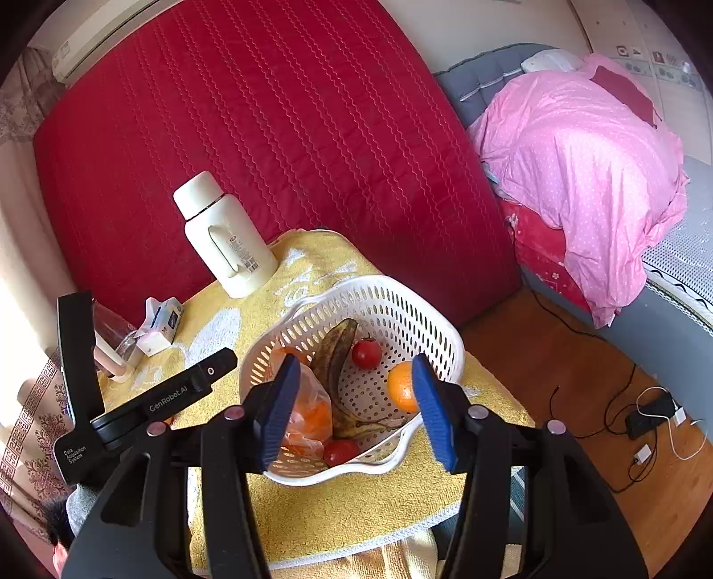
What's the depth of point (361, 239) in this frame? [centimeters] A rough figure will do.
93

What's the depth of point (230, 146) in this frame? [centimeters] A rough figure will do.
77

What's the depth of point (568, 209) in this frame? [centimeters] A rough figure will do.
64

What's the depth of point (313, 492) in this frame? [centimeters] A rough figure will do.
18

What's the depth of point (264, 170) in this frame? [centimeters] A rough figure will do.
82

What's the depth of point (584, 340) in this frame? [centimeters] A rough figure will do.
75

